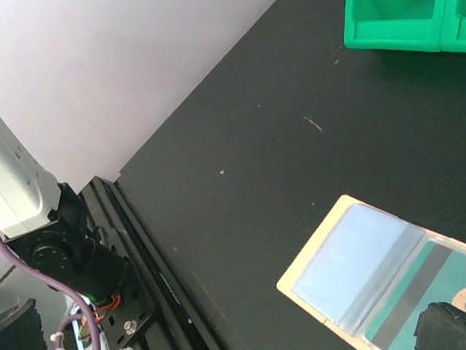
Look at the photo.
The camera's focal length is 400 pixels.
L/R offset to the teal credit card from the tips?
(1) left: 148 mm (2) right: 148 mm
(2)
L/R offset to the card holder at pixel <370, 269> from the tips?
(1) left: 111 mm (2) right: 111 mm
(2)
In the approach direction, what's the distance between the fingertips and the card holder at pixel <370, 269>?
(1) 177 mm (2) 81 mm
(1)
How far ahead, along the approach direction, is the teal credit card from the gripper fingers?
(1) 72 mm (2) 314 mm (3) 35 mm (4) 151 mm
(4)
